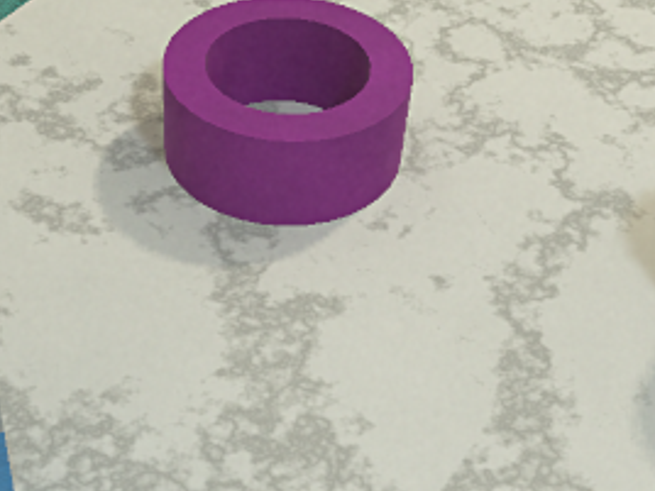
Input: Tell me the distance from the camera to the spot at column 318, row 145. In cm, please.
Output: Approx. 55.4 centimetres.
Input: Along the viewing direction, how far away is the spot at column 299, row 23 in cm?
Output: Approx. 62.2 centimetres.
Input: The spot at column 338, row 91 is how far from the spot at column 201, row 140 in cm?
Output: Approx. 9.7 centimetres.
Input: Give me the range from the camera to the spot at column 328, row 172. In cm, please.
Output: Approx. 56.6 centimetres.
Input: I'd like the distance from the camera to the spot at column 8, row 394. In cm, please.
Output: Approx. 49.6 centimetres.
